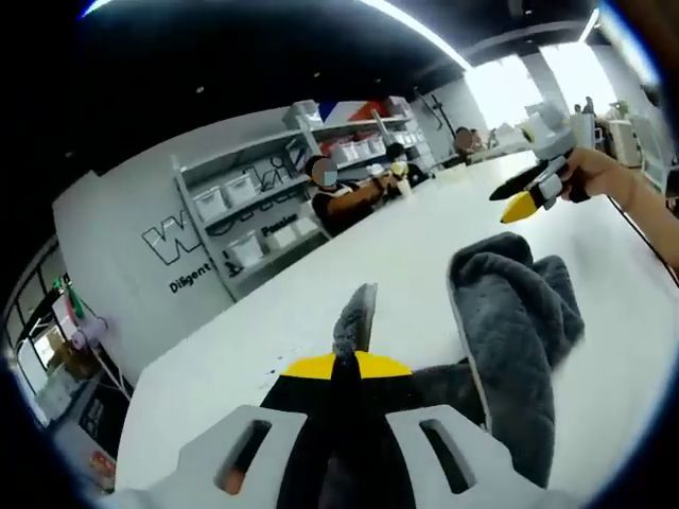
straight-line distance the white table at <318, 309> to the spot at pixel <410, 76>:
17 feet.
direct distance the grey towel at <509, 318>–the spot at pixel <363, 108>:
16 feet.
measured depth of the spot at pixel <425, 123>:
16 feet.
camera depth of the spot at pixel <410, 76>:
12 feet.
